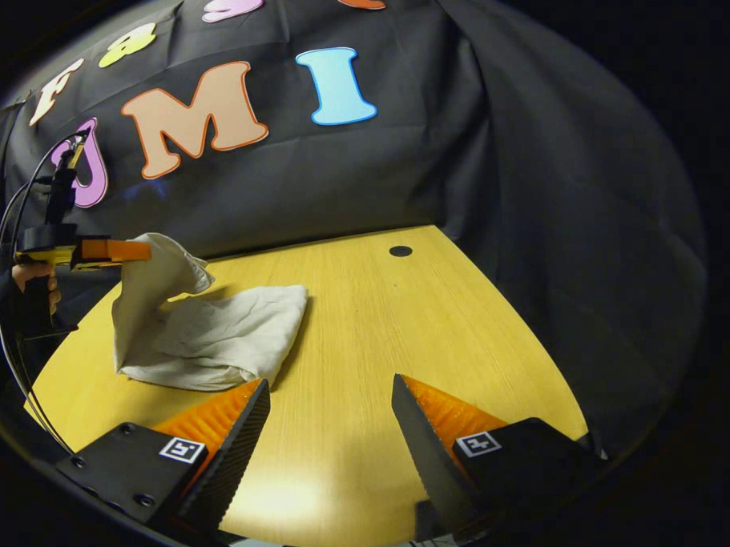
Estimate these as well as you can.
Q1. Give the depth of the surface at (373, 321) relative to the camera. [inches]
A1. Around 16.4 in.

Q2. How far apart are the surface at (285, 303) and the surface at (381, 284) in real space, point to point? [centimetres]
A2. Around 19.2 cm.

